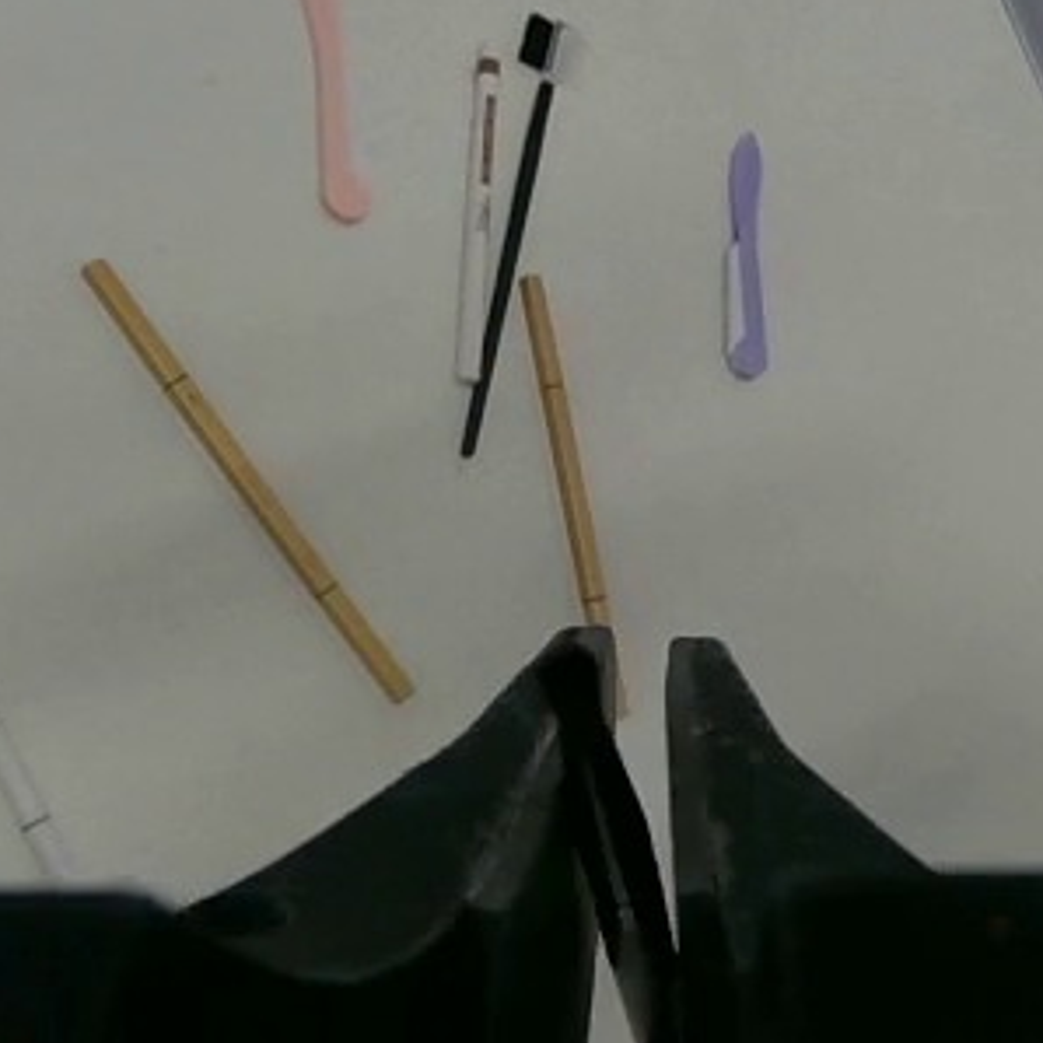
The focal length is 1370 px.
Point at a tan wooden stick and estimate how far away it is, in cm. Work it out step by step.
Location: (243, 477)
Endpoints: (90, 265), (405, 698)
Apparent span = √((405 - 90)² + (698 - 265)²) = 535 px
Physical span ≈ 15.0 cm
Depth = focal length × physical span / apparent span = 1370 × 15.0 / 535 = 38.4 cm
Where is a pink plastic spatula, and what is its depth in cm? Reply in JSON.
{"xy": [327, 75], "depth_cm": 43.8}
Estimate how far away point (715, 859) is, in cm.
8.5
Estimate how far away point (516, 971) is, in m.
0.085
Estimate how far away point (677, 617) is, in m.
0.470
